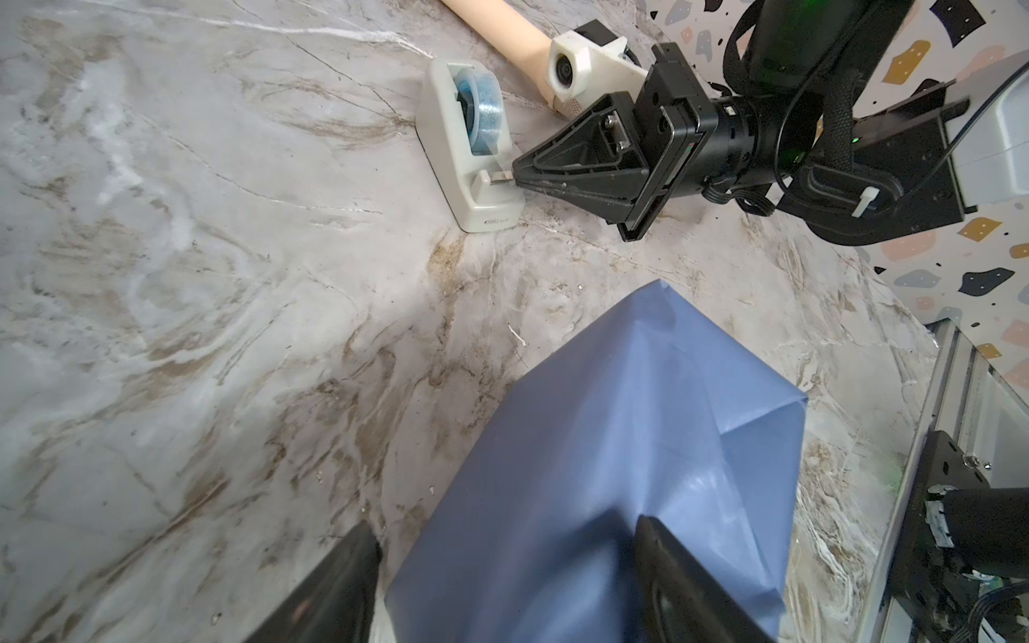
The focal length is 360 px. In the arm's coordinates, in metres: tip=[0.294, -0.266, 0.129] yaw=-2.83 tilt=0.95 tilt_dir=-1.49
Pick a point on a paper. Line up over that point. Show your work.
Paper: pixel (612, 445)
Where the gripper would land: (504, 548)
Offset right in the picture ≈ 0.028 m
Offset up in the picture ≈ 0.024 m
Picture right, in the arm's axes = (cos(yaw), sin(yaw)) = (cos(-2.83), sin(-2.83)) = (-0.952, -0.307)
Picture up, in the arm's axes = (-sin(yaw), cos(yaw)) = (0.307, -0.952)
Move = offset right × picture right + offset up × picture up = 0.028 × (-0.952, -0.307) + 0.024 × (0.307, -0.952) = (-0.019, -0.031) m
New position = tip + move = (0.294, -0.266) + (-0.019, -0.031) = (0.275, -0.297) m
Distance to move = √((-0.019)² + (-0.031)²) = 0.036 m
Lined up to begin with (within 0.02 m)? 0.036 ≥ 0.02, so no
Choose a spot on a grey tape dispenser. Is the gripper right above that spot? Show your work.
Grey tape dispenser: pixel (468, 150)
Where the gripper would land: (504, 548)
Offset right in the picture ≈ -0.001 m
Offset up in the picture ≈ 0.234 m
Picture right, in the arm's axes = (cos(yaw), sin(yaw)) = (cos(-2.83), sin(-2.83)) = (-0.952, -0.307)
Picture up, in the arm's axes = (-sin(yaw), cos(yaw)) = (0.307, -0.952)
Move = offset right × picture right + offset up × picture up = -0.001 × (-0.952, -0.307) + 0.234 × (0.307, -0.952) = (0.073, -0.222) m
New position = tip + move = (0.294, -0.266) + (0.073, -0.222) = (0.367, -0.488) m
Distance to move = √(0.073² + (-0.222)²) = 0.234 m
Lined up (within 0.02 m)? 0.234 ≥ 0.02, so no
